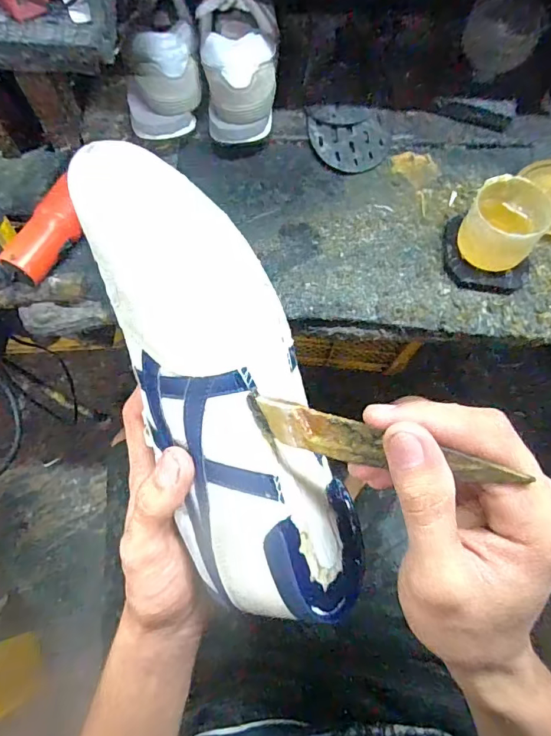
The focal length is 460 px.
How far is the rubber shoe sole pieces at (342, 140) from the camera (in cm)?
51.4
